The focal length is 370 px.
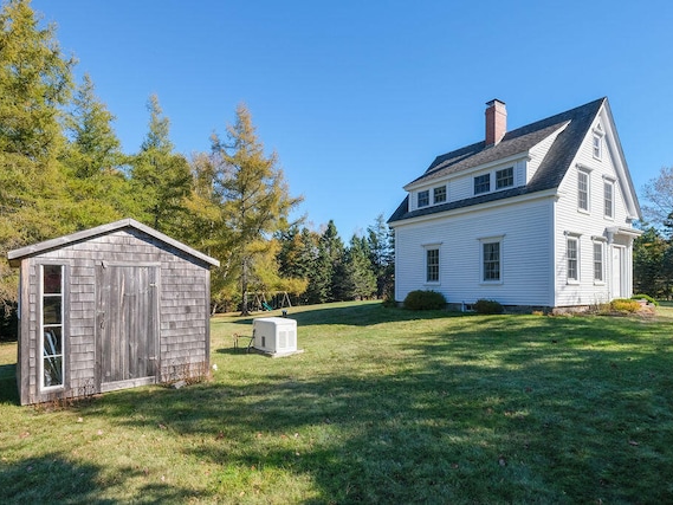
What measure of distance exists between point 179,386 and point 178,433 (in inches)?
94.0

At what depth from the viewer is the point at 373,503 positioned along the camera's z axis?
10.8 feet

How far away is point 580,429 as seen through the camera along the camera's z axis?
462 centimetres

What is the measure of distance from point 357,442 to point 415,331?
27.5ft

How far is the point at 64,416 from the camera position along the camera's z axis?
5.67 m

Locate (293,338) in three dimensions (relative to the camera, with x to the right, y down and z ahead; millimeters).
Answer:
(-1174, 2375, 10065)

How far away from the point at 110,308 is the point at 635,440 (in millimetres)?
8281

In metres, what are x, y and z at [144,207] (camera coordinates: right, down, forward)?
(-12.77, -3.00, 24.38)

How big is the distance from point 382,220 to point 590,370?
49.9 metres

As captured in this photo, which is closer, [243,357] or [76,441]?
[76,441]

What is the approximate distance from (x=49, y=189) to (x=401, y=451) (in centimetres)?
1741

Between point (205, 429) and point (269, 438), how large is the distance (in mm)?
979

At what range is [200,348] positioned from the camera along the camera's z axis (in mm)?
7895

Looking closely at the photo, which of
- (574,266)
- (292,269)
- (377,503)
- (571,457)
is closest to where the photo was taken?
(377,503)

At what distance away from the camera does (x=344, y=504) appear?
329 centimetres

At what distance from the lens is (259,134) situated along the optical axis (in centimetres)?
2463

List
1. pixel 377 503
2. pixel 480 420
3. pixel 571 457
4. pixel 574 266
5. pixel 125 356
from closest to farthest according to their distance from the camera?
1. pixel 377 503
2. pixel 571 457
3. pixel 480 420
4. pixel 125 356
5. pixel 574 266

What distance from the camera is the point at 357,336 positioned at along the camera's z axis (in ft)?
40.2

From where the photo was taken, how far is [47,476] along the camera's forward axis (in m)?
3.85

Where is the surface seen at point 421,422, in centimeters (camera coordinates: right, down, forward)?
(116, 232, 498)

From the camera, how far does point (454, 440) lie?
175 inches

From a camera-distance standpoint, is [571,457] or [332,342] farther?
[332,342]

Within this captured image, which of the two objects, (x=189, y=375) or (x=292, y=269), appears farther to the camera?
(x=292, y=269)
